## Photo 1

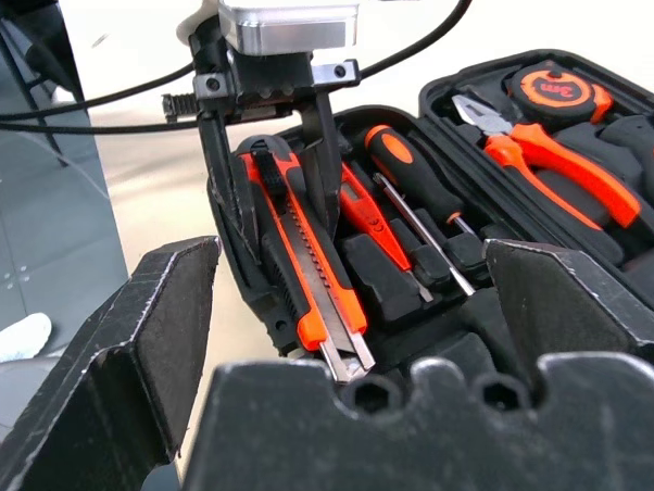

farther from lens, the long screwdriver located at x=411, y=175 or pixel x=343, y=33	the long screwdriver located at x=411, y=175
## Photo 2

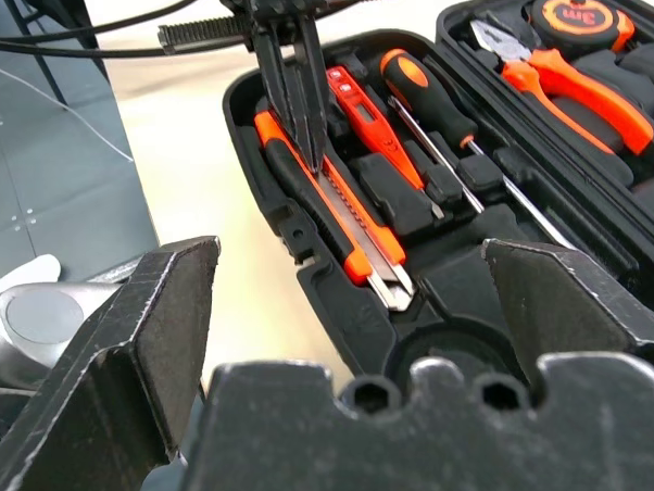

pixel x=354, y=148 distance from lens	0.25 m
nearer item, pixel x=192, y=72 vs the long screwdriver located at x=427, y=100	the long screwdriver located at x=427, y=100
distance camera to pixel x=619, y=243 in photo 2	0.20 m
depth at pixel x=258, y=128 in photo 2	0.25 m
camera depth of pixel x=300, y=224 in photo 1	0.22 m
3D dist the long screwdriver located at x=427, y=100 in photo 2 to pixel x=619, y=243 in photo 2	0.13 m
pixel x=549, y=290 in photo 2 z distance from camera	0.08 m
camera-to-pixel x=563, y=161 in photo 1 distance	0.25 m
